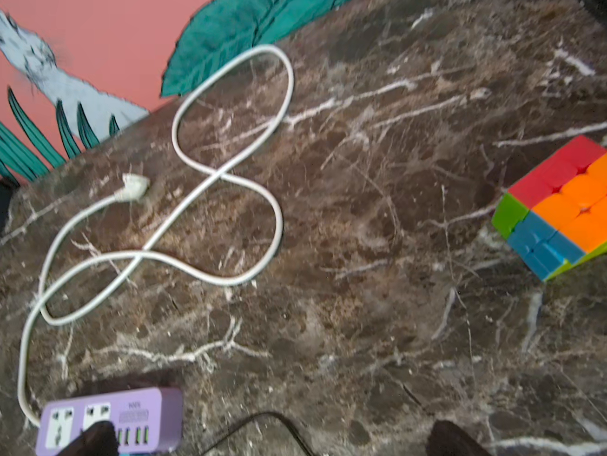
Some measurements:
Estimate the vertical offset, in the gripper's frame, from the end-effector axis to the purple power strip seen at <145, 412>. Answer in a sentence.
You'd move 0.157 metres down.

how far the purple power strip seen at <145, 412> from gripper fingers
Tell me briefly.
My estimate: 0.236 metres.

